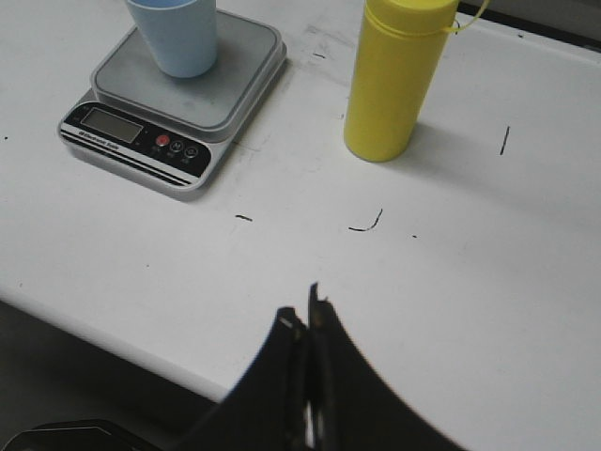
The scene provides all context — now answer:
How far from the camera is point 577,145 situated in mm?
451

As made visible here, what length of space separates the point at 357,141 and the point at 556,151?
0.642 ft

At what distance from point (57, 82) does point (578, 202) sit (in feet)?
1.68

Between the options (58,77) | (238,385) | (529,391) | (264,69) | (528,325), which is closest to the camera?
(238,385)

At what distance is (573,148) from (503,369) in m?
0.23

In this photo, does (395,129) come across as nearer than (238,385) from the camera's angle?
No

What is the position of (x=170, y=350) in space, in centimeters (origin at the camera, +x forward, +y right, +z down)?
(34.4, -9.4, 10.1)

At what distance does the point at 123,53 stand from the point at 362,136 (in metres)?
0.24

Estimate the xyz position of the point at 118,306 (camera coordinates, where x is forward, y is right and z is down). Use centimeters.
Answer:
(35.9, -13.8, 7.1)

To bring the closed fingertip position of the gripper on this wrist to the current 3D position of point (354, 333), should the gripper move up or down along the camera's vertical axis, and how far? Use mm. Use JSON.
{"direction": "down", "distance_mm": 59}

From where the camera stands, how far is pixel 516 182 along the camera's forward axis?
0.43 m

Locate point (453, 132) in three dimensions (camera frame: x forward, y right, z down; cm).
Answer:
(45.5, 15.2, -8.1)

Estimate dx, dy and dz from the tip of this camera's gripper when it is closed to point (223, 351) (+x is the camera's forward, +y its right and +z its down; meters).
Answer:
(0.228, -0.058, 0.070)

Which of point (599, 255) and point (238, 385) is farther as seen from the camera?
point (599, 255)

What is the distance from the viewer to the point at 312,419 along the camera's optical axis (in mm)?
102

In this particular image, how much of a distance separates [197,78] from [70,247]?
0.18 metres

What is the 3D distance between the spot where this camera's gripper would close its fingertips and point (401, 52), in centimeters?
25.4

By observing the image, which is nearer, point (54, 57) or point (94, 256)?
point (94, 256)

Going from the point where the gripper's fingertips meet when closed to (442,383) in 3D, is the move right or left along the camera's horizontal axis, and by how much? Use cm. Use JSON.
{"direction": "right", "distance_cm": 10.2}

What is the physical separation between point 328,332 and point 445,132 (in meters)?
0.40

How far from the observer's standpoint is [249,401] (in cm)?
7.3

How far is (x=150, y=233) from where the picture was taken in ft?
1.28

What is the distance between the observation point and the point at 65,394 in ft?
2.89

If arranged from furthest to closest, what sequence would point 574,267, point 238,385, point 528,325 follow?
point 574,267, point 528,325, point 238,385

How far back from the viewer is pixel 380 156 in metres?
0.42

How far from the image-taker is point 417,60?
0.32 metres

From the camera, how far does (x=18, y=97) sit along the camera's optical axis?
1.511 ft
